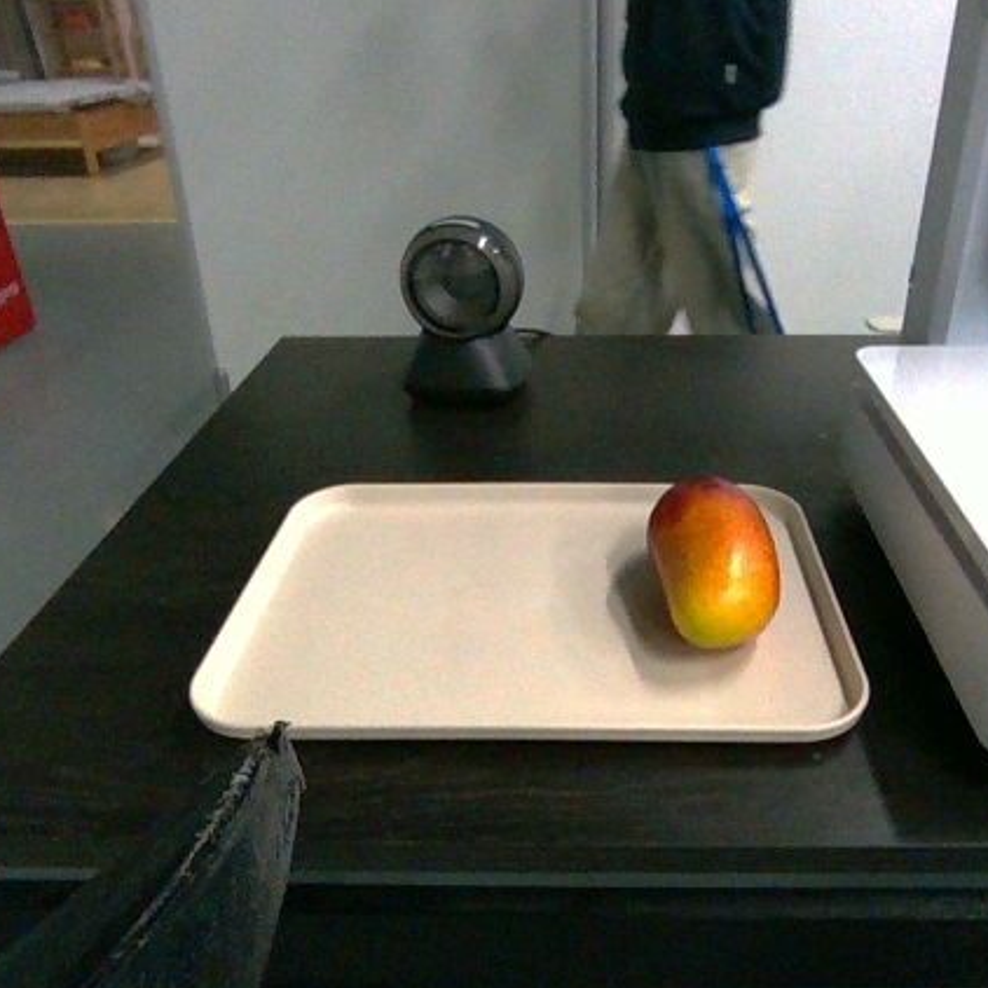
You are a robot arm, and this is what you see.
- the beige tray at (x=431, y=619) sideways correction: 8.9 cm left
- tool tip to the dark red mango at (x=710, y=560) along axis: 29.9 cm
- range to the beige tray at (x=431, y=619): 48.5 cm
- gripper lateral delta to the dark red mango at (x=710, y=560): 4.8 cm right
